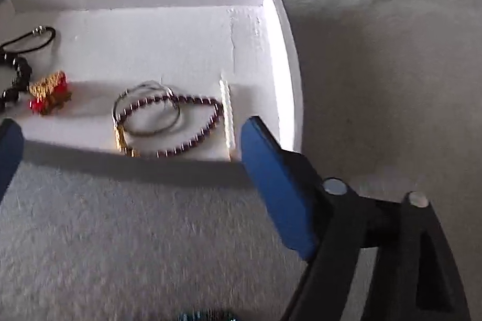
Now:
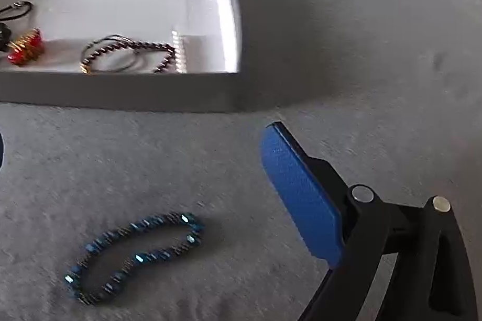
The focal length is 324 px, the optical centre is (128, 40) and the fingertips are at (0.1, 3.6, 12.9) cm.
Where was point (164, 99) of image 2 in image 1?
[208, 173]
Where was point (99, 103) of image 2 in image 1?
[134, 174]
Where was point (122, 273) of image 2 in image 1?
out of view
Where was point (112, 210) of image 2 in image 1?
[147, 302]
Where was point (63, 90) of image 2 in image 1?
[93, 154]
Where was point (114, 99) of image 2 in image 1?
[152, 170]
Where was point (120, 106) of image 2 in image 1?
[158, 178]
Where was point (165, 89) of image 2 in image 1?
[210, 160]
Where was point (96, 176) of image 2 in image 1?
[130, 262]
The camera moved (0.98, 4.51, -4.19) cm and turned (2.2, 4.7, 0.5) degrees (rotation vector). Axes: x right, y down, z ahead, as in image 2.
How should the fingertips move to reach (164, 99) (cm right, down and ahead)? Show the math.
Match in image 1: (208, 173)
Lens distortion: too large to triangulate
Depth ≈ 20.5 cm
Right of the camera = (x − centre x) × depth / focal length = (164 − 128) × 20.5 / 324 = 2.3 cm
Down from the camera = (y − centre y) × depth / focal length = (99 − 40) × 20.5 / 324 = 3.7 cm
From the fingertips = (right, down, depth) − fingertips = (2.3, 3.7, 20.5) − (0.1, 3.6, 12.9) = (2.2, 0.1, 7.6) cm
Between the fingers? no
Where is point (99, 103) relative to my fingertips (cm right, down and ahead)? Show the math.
Match in image 1: (134, 174)
Lens distortion: too large to triangulate
Depth ≈ 21.9 cm
Right of the camera = (x − centre x) × depth / focal length = (99 − 128) × 21.9 / 324 = -2.0 cm
Down from the camera = (y − centre y) × depth / focal length = (103 − 40) × 21.9 / 324 = 4.3 cm
From the fingertips = (right, down, depth) − fingertips = (-2.0, 4.3, 21.9) − (0.1, 3.6, 12.9) = (-2.1, 0.7, 9.0) cm
Between the fingers? no
